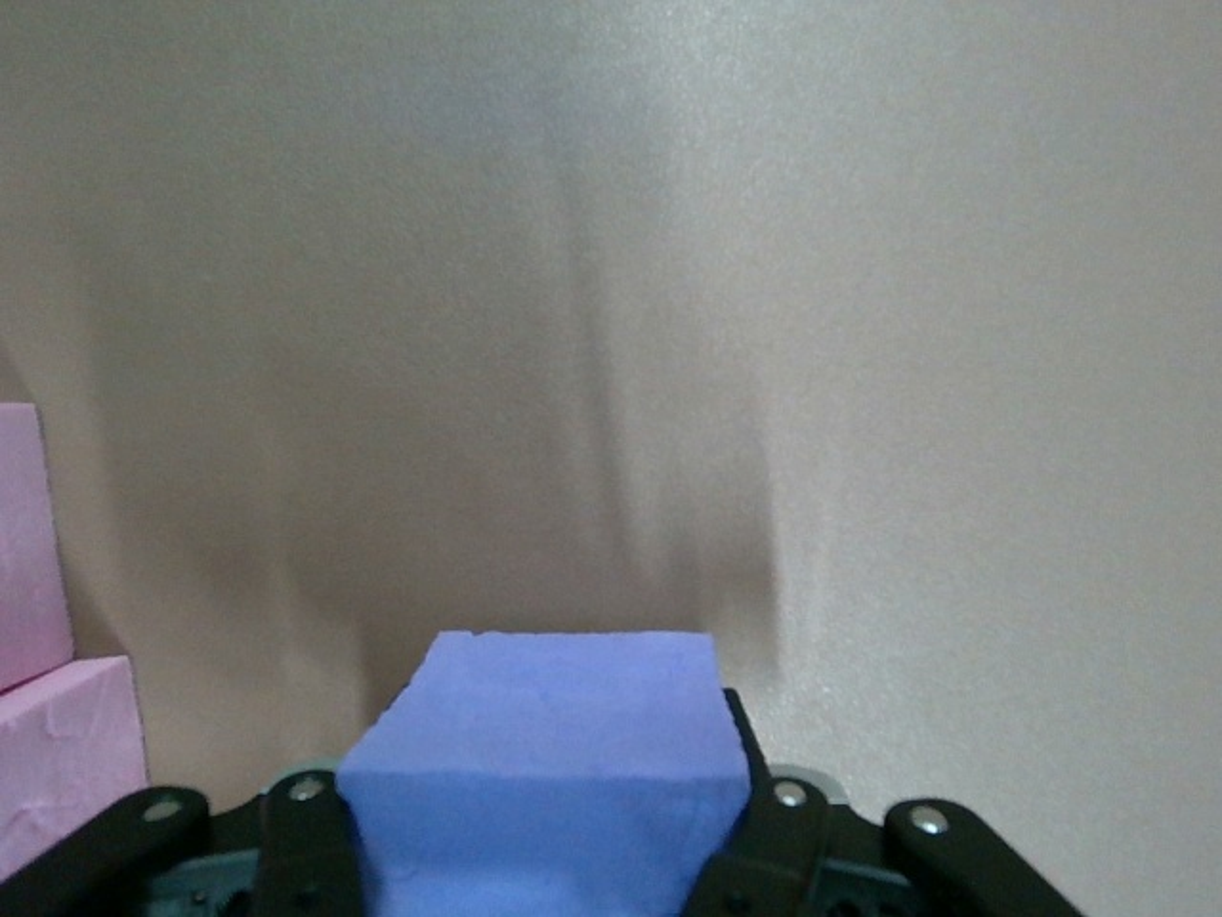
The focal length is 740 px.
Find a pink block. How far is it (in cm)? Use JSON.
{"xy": [35, 631], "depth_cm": 15.7}
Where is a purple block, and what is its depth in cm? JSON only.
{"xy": [545, 774], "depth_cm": 10.6}
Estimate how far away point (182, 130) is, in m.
0.160
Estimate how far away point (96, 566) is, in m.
0.166
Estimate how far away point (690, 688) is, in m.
0.136
